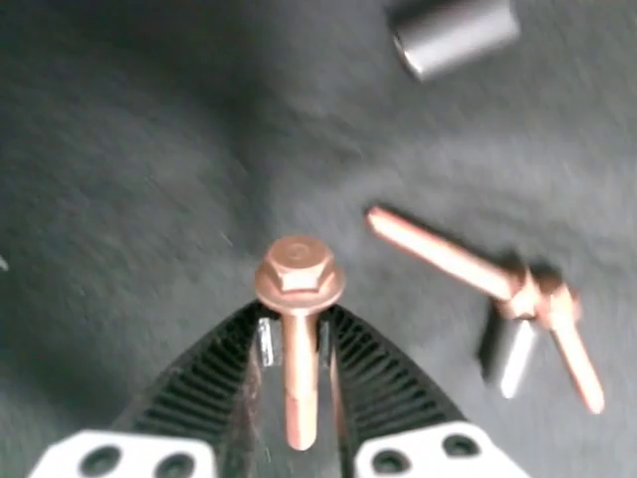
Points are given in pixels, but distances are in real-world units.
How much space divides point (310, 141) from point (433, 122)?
0.048 metres

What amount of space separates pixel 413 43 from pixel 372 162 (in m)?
0.045

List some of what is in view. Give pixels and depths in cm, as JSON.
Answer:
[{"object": "copper bolt", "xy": [299, 284], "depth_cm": 11.1}]

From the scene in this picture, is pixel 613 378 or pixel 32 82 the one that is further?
pixel 613 378

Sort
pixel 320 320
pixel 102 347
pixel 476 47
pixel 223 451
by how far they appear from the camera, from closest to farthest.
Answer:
pixel 223 451 → pixel 320 320 → pixel 476 47 → pixel 102 347

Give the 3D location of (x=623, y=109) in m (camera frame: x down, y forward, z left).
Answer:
(-0.047, 0.172, -0.118)

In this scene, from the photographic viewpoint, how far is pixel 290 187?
0.595 feet

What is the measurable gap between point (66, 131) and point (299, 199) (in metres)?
0.091

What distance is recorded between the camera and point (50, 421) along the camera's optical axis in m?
0.221

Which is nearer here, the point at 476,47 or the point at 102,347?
the point at 476,47

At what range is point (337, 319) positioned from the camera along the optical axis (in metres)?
0.120

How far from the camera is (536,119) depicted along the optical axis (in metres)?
0.174

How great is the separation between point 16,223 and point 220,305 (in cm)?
8.8

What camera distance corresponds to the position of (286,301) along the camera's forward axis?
0.112 metres

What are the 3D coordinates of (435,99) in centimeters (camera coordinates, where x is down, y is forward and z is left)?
(-5.0, 17.1, -4.6)

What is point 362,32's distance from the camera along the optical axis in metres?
0.162

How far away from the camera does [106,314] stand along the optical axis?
20.0cm

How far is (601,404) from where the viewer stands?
8.71 inches
